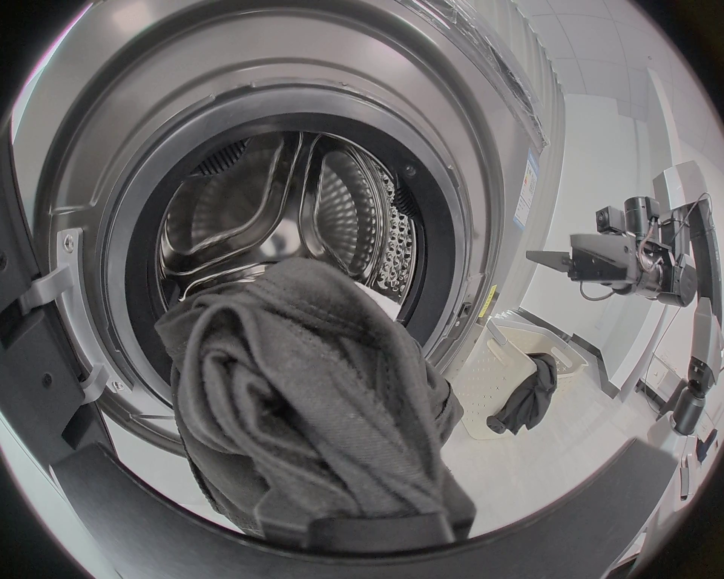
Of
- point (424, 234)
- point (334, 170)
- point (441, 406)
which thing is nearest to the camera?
point (441, 406)

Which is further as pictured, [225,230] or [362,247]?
[362,247]

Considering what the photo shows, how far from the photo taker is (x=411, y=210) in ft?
0.68

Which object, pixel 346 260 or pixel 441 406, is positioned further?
pixel 346 260

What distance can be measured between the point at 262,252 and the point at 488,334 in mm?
650

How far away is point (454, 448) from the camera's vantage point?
46.0 centimetres

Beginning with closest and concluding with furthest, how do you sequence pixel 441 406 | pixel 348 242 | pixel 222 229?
pixel 441 406
pixel 222 229
pixel 348 242

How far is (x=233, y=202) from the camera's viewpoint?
301 mm

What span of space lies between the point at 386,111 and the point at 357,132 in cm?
2.3

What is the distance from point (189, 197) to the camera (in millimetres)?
253

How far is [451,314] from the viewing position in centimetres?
23.0

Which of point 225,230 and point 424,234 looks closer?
point 424,234

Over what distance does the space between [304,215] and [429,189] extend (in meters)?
0.27

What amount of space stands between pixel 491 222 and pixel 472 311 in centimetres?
12.9

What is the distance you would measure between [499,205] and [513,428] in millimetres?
554

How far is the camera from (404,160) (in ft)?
0.43

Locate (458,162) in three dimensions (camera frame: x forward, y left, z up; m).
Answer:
(0.144, -0.086, 0.112)

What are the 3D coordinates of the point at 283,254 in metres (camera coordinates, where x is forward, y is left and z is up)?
(0.373, 0.156, 0.069)

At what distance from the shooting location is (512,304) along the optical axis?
68.58 inches

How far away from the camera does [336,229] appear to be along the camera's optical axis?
0.43 m

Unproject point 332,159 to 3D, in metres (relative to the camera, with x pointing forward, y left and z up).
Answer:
(0.362, 0.062, 0.271)

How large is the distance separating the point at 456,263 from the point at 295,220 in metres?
0.30

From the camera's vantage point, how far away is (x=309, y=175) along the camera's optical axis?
34.4 centimetres
